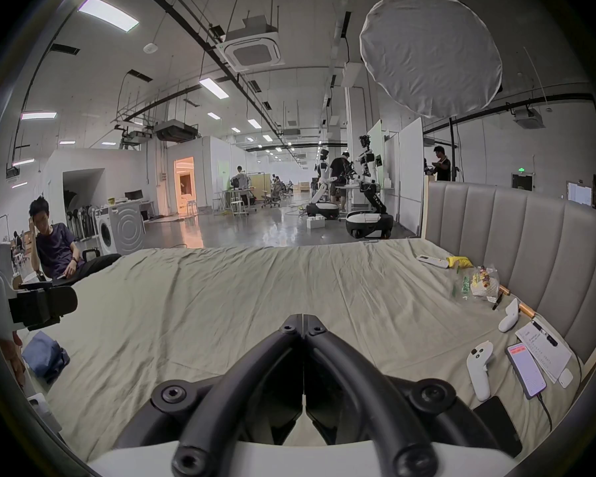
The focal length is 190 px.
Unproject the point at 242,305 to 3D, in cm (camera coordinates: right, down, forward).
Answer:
(-16.4, 19.7, 51.7)

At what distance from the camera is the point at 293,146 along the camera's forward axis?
6.85 m

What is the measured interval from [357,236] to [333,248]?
6.071 feet

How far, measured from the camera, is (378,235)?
258.2 cm

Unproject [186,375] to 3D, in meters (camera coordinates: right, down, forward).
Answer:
(-0.226, 0.273, 0.268)

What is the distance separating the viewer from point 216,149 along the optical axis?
21.433ft

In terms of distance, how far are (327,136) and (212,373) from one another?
7.87 metres

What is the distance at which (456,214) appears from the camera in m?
0.67

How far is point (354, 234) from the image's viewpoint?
269.8 cm

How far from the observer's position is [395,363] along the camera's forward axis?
0.29 meters

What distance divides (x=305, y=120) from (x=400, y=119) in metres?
3.94

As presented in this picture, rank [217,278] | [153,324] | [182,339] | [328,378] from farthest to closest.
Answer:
[217,278], [153,324], [182,339], [328,378]

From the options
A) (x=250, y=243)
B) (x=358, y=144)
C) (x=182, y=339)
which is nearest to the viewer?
(x=182, y=339)

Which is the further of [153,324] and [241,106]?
[241,106]

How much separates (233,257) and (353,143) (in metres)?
5.68

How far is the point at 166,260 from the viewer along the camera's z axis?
87.5cm

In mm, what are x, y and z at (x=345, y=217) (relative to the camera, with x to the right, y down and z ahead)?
(1060, -478, 4135)

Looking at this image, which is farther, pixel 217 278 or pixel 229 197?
pixel 229 197

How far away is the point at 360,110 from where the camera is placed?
4.95 meters

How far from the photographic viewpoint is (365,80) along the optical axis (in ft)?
15.06

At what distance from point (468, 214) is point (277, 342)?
2.981ft

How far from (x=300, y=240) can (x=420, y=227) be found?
1.81 m

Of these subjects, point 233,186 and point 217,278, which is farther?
point 233,186
